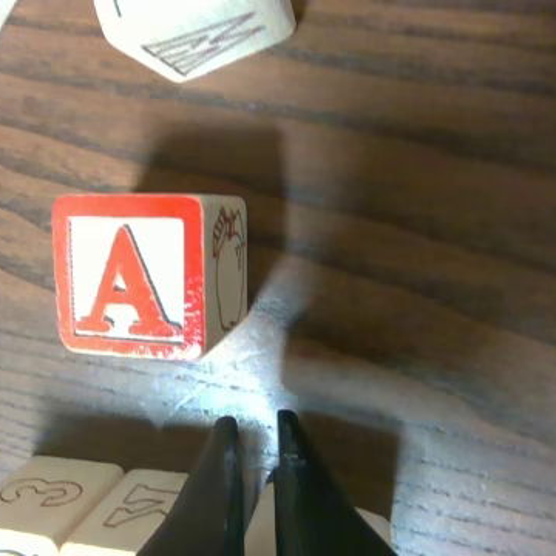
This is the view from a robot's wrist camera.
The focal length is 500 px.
the cube near <189, 36> offset from the fingertips along pointing direction:
2.7cm
TCP to the block near <150, 249> along tool axis:
1.0cm
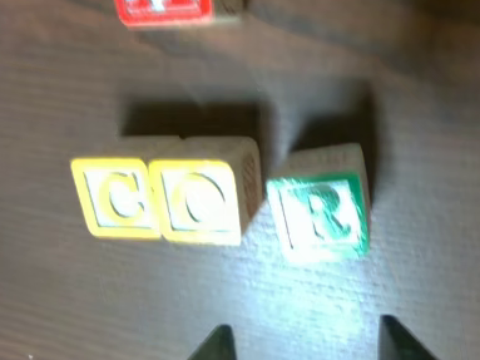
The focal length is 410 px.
the cube near <206, 180> offset from the fingertips along pointing direction:
5.3cm
TCP to the block near <317, 188> along tool axis:
4.3cm
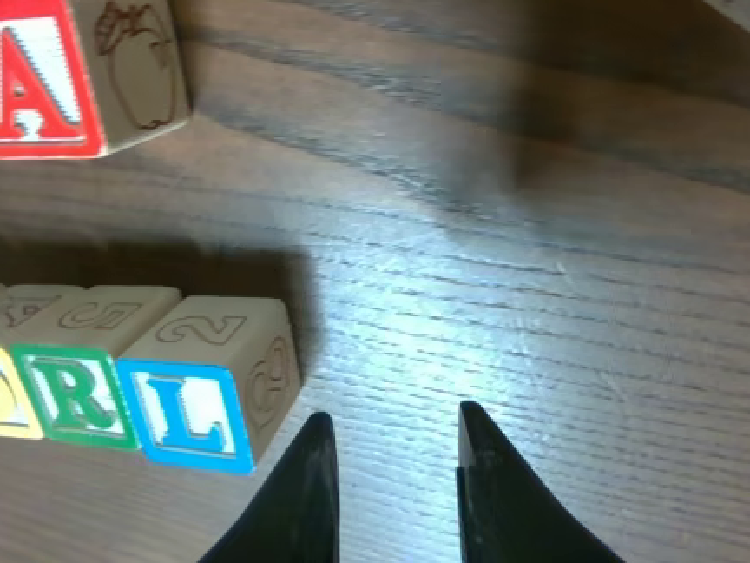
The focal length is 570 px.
the cube near <82, 334> offset from the fingertips along pointing direction:
4.1cm
TCP to the block near <63, 56> along tool axis:
3.2cm
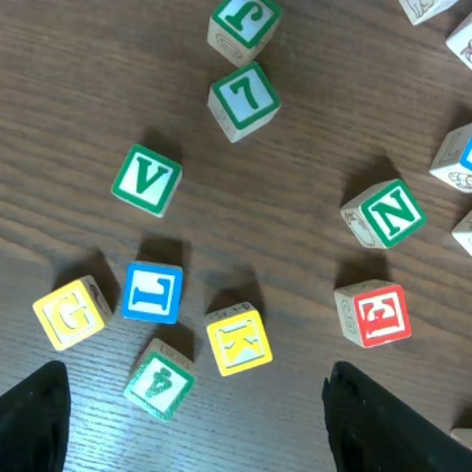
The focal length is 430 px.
the yellow-faced cube near <74, 310> offset from the fingertips along pointing direction:
11.9cm
TCP to the block near <245, 104> along tool axis:
17.3cm
